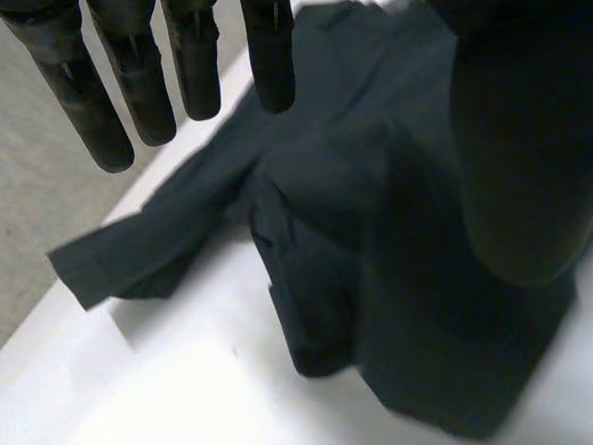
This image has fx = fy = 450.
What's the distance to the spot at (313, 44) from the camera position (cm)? about 45.9 cm
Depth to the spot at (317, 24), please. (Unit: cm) about 47.5 cm
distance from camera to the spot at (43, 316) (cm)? about 61.0 cm
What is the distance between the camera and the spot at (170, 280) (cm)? about 40.3 cm
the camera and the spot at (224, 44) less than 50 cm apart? no
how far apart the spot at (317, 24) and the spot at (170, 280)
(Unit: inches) about 11.9 in
